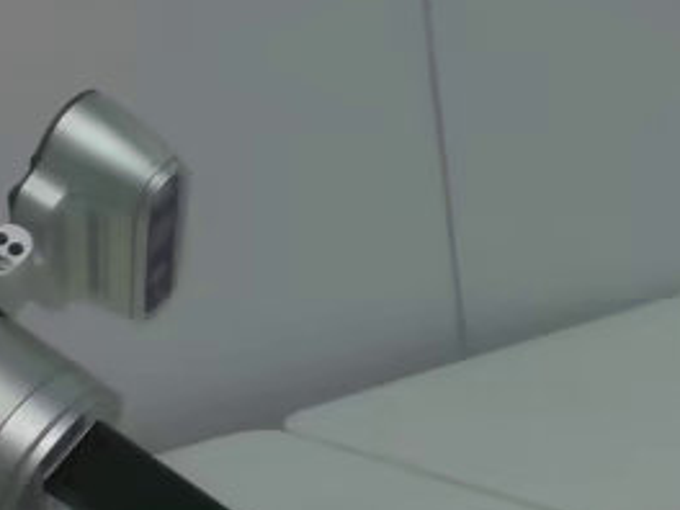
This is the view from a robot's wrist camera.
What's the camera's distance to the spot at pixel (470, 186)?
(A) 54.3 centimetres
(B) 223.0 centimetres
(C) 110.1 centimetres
C
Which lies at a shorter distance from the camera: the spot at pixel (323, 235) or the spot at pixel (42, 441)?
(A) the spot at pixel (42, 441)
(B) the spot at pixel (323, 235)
A
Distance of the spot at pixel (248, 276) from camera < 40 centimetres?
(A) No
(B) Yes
A
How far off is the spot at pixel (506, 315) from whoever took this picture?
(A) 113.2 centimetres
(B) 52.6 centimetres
A
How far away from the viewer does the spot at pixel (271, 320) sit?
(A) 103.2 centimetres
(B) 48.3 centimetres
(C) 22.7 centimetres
A
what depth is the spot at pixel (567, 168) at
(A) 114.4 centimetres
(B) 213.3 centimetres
A
